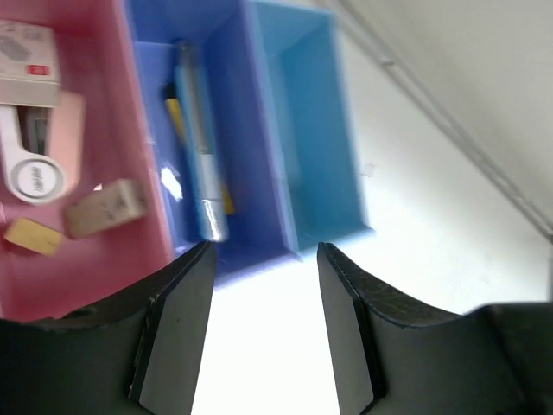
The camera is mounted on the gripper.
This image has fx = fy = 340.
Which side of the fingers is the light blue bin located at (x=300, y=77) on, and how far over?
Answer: Right by 24 millimetres.
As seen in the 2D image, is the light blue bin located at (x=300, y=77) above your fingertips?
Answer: Yes.
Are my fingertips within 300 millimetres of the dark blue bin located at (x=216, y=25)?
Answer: Yes.
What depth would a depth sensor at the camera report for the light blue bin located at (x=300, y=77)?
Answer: Approximately 280 millimetres.
